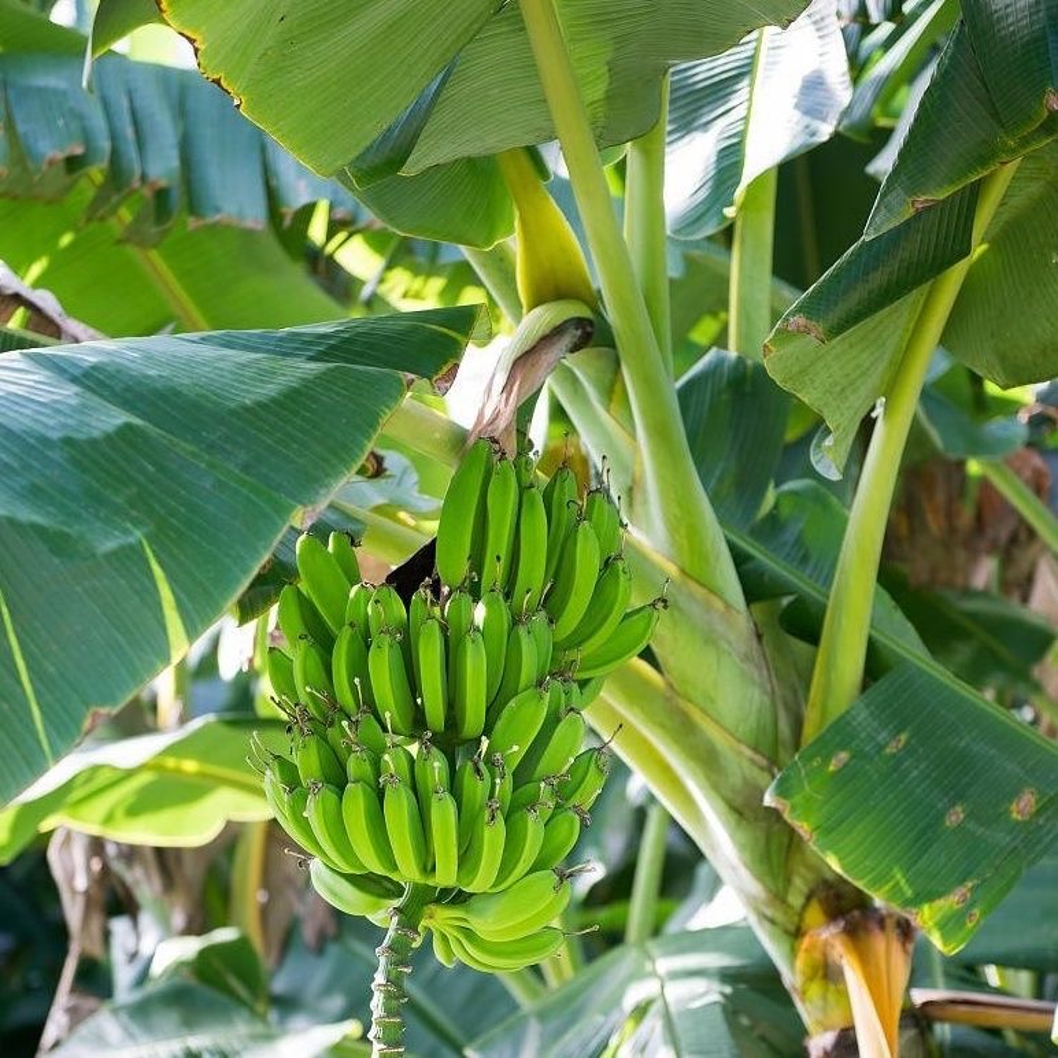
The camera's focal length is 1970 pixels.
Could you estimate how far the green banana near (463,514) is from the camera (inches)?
87.8 inches.
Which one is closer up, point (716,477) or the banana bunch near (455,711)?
The banana bunch near (455,711).
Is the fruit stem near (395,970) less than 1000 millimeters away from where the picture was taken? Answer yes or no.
No.
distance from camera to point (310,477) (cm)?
201.3 centimeters.
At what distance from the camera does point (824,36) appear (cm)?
298.4 centimeters.
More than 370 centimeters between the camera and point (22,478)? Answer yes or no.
No.
